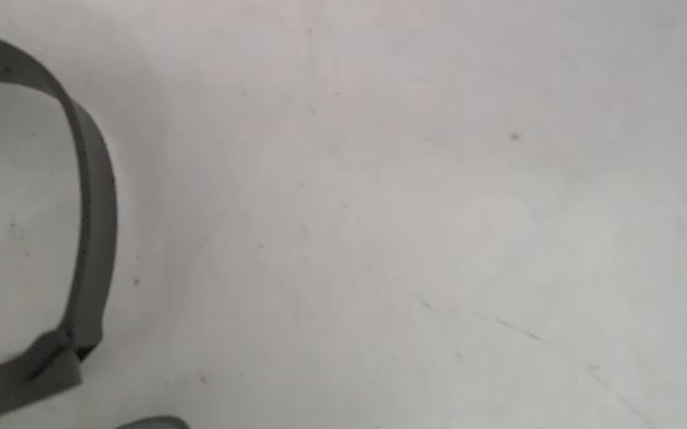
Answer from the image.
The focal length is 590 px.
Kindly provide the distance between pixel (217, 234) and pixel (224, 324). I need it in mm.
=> 17
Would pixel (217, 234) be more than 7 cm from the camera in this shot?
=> Yes.
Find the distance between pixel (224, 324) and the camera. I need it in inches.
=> 4.6
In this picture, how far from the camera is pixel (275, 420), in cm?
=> 11.8
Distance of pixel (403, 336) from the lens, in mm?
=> 122
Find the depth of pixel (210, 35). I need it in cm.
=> 11.4
